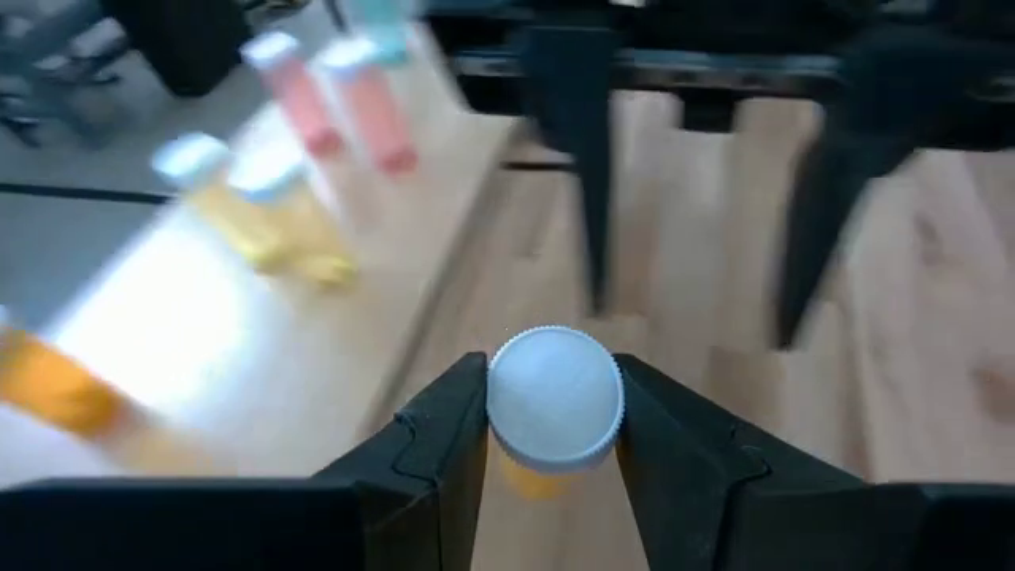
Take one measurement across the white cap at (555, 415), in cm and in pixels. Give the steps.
Real size ≈ 2.6 cm
Edges: (555, 327), (555, 471)
Apparent size = 471 − 327 = 144 px
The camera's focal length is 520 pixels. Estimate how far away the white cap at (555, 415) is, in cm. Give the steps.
Depth = focal length × real size / apparent size = 520 × 2.6 / 144 = 9.4 cm
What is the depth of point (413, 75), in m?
0.347
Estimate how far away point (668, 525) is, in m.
0.077
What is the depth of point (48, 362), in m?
0.187
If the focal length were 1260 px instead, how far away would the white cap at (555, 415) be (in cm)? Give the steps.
Depth = focal length × real size / apparent size = 1260 × 2.6 / 144 = 22.8 cm
